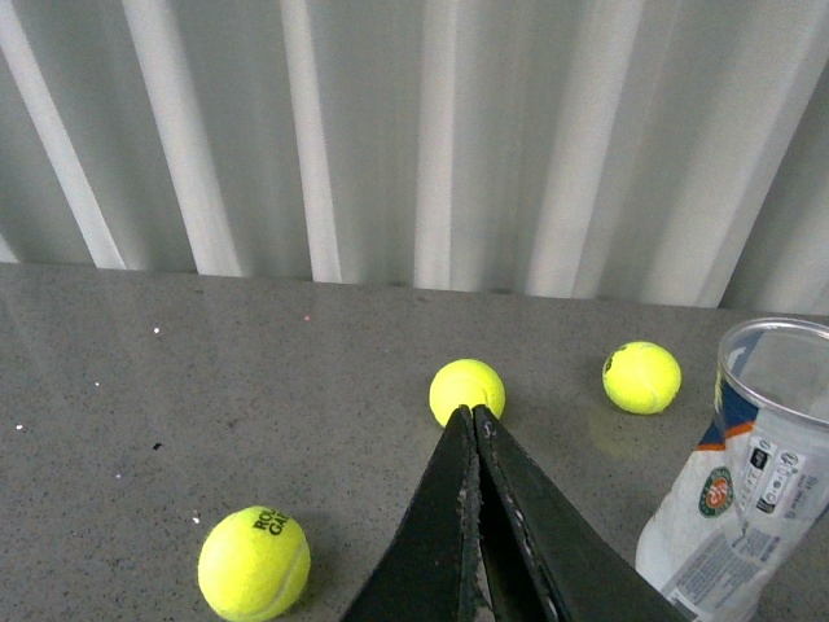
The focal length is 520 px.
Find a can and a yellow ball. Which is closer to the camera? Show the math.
Can: pixel (749, 491), depth ≈ 24.1 cm
Yellow ball: pixel (254, 563), depth ≈ 29.8 cm
Compare the depths: 24.1 < 29.8
Answer: can
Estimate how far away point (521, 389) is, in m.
0.522
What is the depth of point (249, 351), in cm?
55.3
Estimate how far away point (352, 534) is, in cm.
38.0
